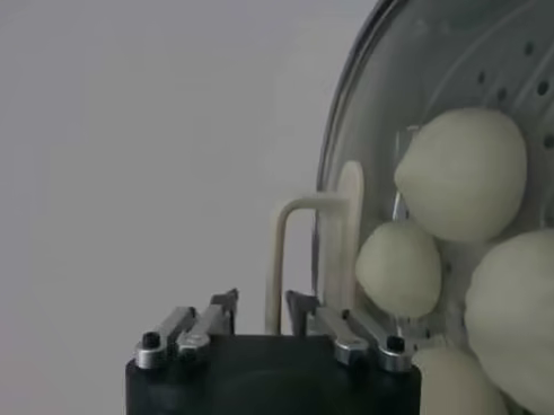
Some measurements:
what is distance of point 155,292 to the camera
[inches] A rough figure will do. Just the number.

20

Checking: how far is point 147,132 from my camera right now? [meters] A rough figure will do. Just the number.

0.48

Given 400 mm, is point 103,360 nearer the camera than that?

No

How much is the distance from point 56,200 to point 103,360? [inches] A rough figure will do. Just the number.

9

